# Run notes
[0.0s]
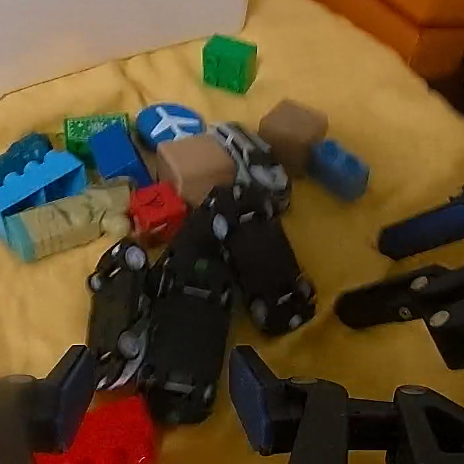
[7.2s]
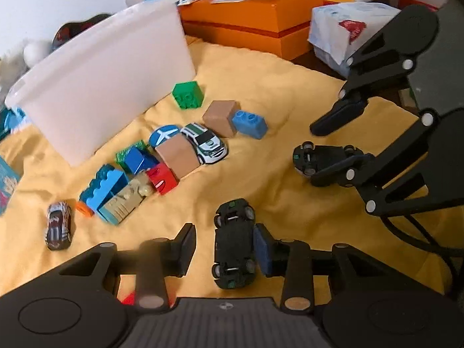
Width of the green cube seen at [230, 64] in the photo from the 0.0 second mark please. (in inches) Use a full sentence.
The estimated width of the green cube seen at [230, 64] in the photo from the 0.0 second mark is 1.4 in.

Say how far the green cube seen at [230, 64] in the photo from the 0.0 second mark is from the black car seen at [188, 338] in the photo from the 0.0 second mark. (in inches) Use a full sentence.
A straight line from the green cube seen at [230, 64] in the photo from the 0.0 second mark to the black car seen at [188, 338] in the photo from the 0.0 second mark would be 7.4 in long.

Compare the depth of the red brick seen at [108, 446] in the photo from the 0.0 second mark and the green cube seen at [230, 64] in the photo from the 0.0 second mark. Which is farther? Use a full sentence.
Seen from the camera, of the red brick seen at [108, 446] in the photo from the 0.0 second mark and the green cube seen at [230, 64] in the photo from the 0.0 second mark the further one is the green cube.

